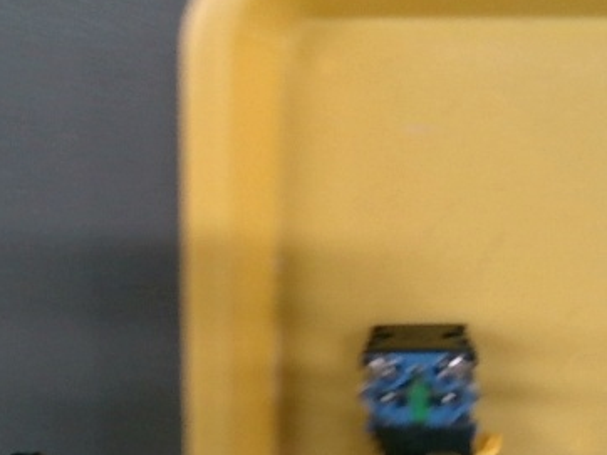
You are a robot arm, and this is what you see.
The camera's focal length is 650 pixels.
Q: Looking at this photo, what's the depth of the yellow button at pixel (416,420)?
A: The yellow button at pixel (416,420) lies at roughly 203 millimeters from the camera.
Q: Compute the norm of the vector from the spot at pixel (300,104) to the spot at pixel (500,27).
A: The distance from the spot at pixel (300,104) to the spot at pixel (500,27) is 67 millimeters.
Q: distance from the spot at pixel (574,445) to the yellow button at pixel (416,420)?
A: In the real scene, the spot at pixel (574,445) and the yellow button at pixel (416,420) are separated by 66 millimeters, point to point.
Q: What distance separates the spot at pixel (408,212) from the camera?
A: The spot at pixel (408,212) appears at a camera distance of 223 millimeters.
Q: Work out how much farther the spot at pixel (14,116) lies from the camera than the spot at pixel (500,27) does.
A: How much farther the spot at pixel (14,116) is than the spot at pixel (500,27) from the camera: 38 millimeters.
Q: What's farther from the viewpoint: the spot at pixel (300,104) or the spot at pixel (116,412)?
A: Between the spot at pixel (300,104) and the spot at pixel (116,412), the more distant from the lens is the spot at pixel (116,412).
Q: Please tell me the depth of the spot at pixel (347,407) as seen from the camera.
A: The distance between the lens and the spot at pixel (347,407) is 239 millimeters.
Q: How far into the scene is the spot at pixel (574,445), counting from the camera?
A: From the look of it, the spot at pixel (574,445) is 228 millimeters from the camera.
